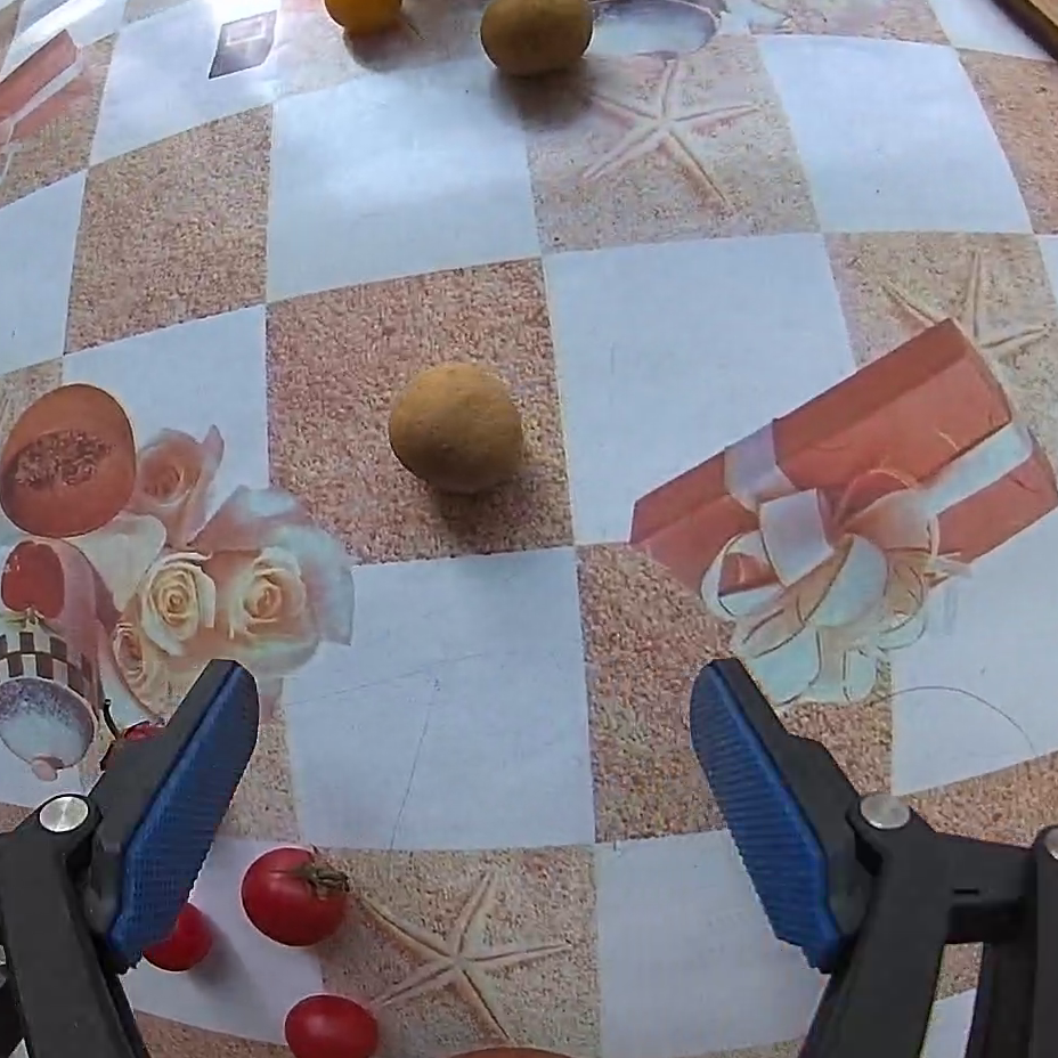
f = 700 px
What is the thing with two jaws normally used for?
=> Grasping and picking up objects
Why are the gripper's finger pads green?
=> They're blue, not green.
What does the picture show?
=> An open gripper is above a checkered, printed tablecloth with small round tan fruits and red tomatoes scattered on it.
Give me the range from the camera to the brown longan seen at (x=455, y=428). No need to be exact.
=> 13 cm
